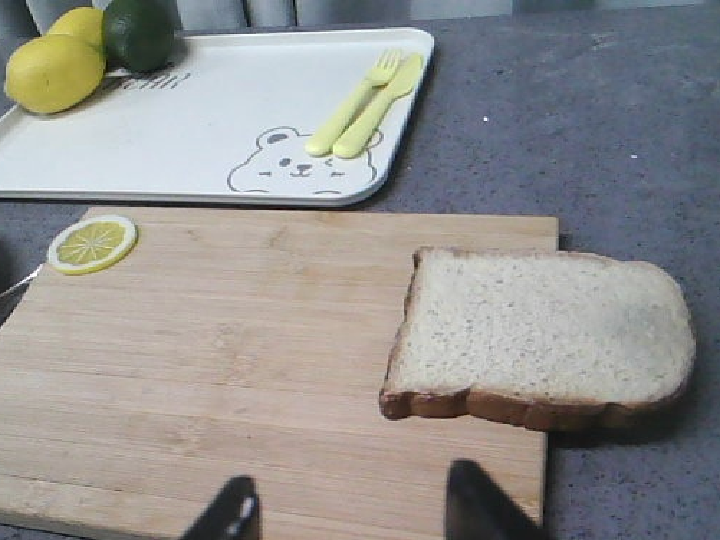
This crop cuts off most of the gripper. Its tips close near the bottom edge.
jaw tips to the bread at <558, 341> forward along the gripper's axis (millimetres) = 214
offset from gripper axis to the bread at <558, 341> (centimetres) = right 9.6; down 5.2
